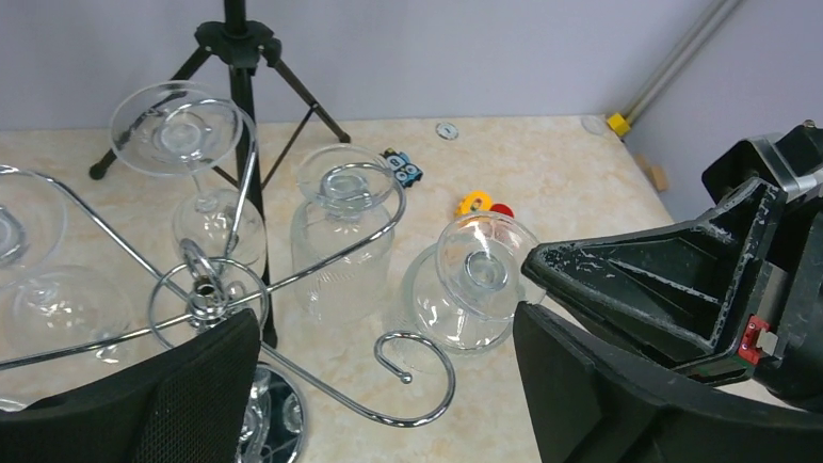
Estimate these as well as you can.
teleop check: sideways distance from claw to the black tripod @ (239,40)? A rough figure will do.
left: 14 centimeters
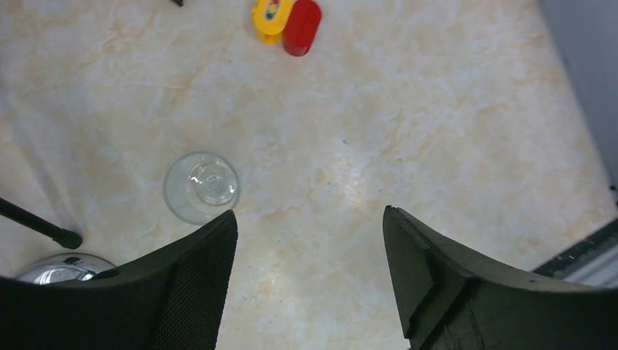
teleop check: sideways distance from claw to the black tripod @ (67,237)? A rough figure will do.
left: 27 centimeters
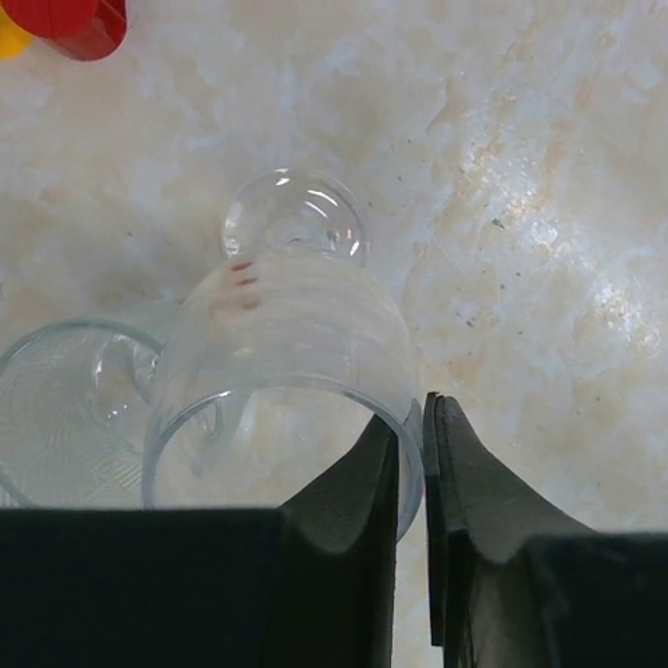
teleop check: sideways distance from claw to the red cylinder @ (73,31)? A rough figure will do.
left: 14 centimeters
